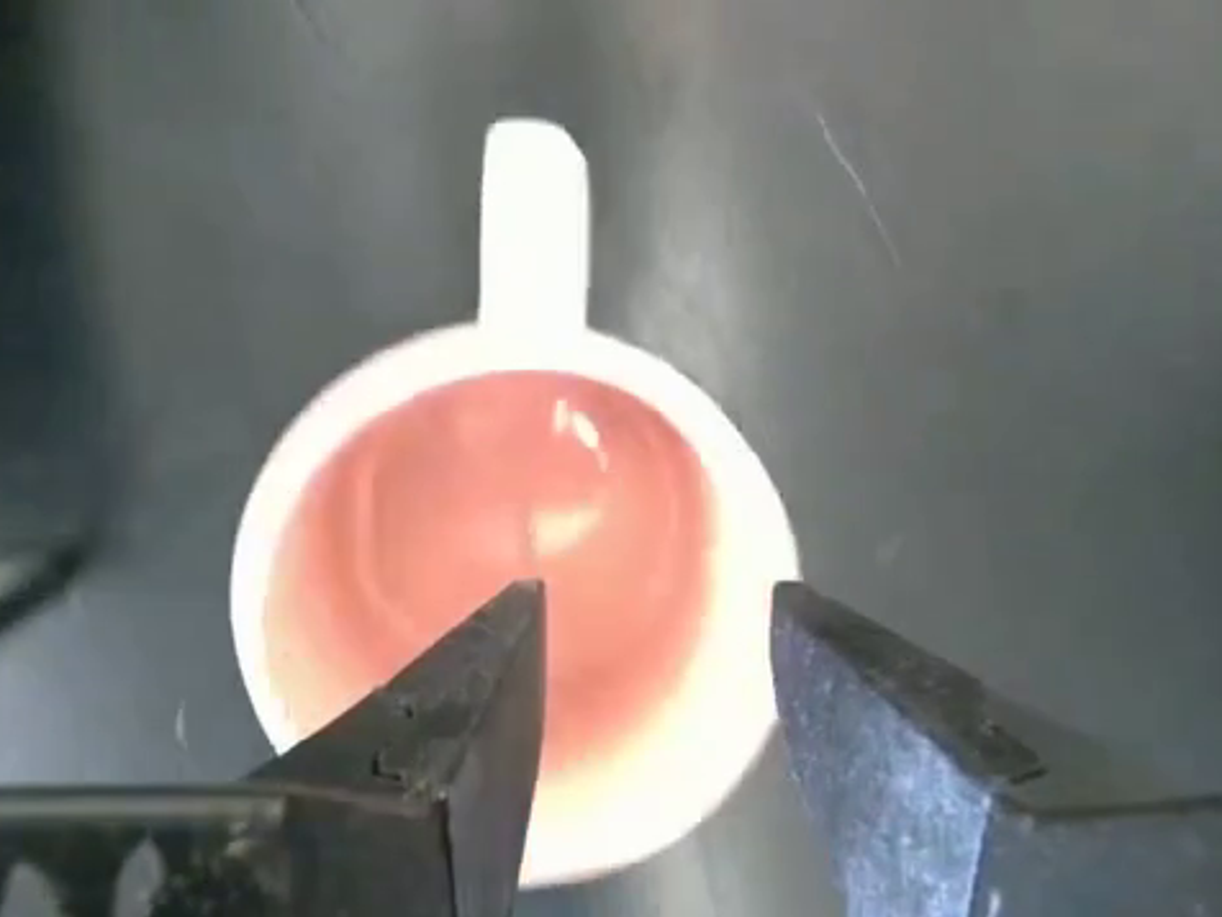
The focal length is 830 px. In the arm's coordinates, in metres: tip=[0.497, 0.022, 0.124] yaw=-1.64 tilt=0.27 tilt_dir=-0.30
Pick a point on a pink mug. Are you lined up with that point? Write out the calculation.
Pink mug: at (501, 489)
Spot straight below the gripper: (597, 507)
Error right in the picture ≈ -0.025 m
Error up in the picture ≈ 0.005 m
Picture right, in the arm's axes = (cos(yaw), sin(yaw)) = (cos(-1.64), sin(-1.64)) = (-0.069, -0.998)
Picture up, in the arm's axes = (-sin(yaw), cos(yaw)) = (0.998, -0.069)
Move = error right × picture right + error up × picture up = -0.025 × (-0.069, -0.998) + 0.005 × (0.998, -0.069) = (0.007, 0.025) m
New position = tip + move = (0.497, 0.022) + (0.007, 0.025) = (0.504, 0.047) m
Length of the move = √(0.007² + 0.025²) = 0.026 m
Lined up (within 0.02 m)? 0.026 ≥ 0.02, so no
